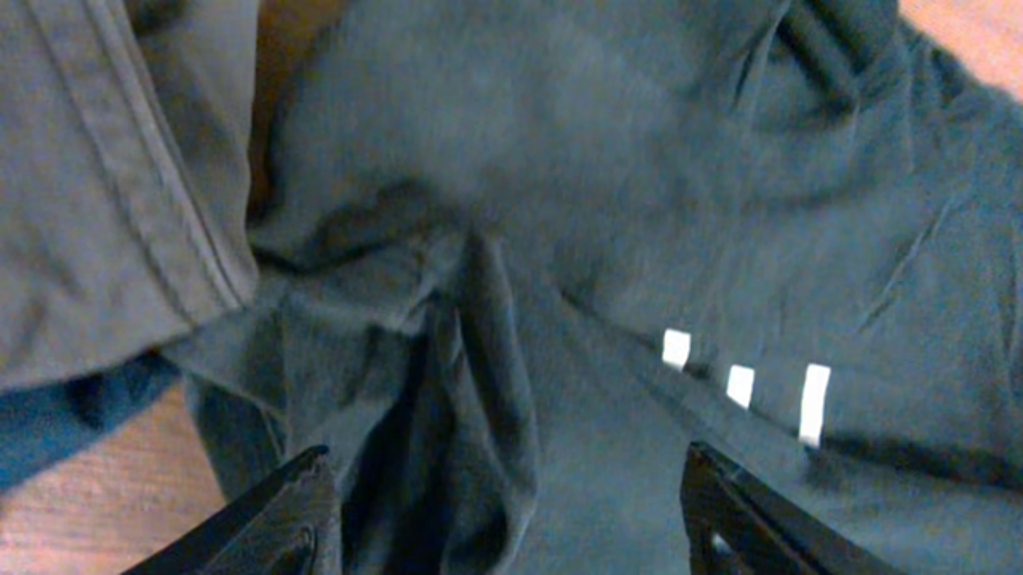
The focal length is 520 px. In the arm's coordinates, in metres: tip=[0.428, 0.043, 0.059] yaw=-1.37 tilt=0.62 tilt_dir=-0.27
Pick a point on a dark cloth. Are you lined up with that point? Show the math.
Dark cloth: at (58, 416)
Going straight down, the gripper lands at: (454, 428)
Gap right in the picture: about -0.085 m
Gap up in the picture: about 0.007 m
Picture right, in the arm's axes = (cos(yaw), sin(yaw)) = (cos(-1.37), sin(-1.37)) = (0.199, -0.980)
Picture up, in the arm's axes = (-sin(yaw), cos(yaw)) = (0.980, 0.199)
Move = gap right * picture right + gap up * picture up = -0.085 * (0.199, -0.980) + 0.007 * (0.980, 0.199) = (-0.010, 0.085) m
Target = tip + move = (0.428, 0.043) + (-0.010, 0.085) = (0.418, 0.128) m
Distance to move = sqrt((-0.010)^2 + 0.085^2) = 0.086 m
Lined up (within 0.02 m)? 0.086 >= 0.02, so no
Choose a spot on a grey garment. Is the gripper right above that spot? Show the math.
Grey garment: at (125, 256)
Going straight down, the gripper lands at: (454, 428)
Gap right in the picture: about -0.064 m
Gap up in the picture: about 0.036 m
Picture right, in the arm's axes = (cos(yaw), sin(yaw)) = (cos(-1.37), sin(-1.37)) = (0.199, -0.980)
Picture up, in the arm's axes = (-sin(yaw), cos(yaw)) = (0.980, 0.199)
Move = gap right * picture right + gap up * picture up = -0.064 * (0.199, -0.980) + 0.036 * (0.980, 0.199) = (0.023, 0.070) m
Target = tip + move = (0.428, 0.043) + (0.023, 0.070) = (0.451, 0.113) m
Distance to move = sqrt(0.023^2 + 0.070^2) = 0.074 m
Lined up (within 0.02 m)? 0.074 >= 0.02, so no
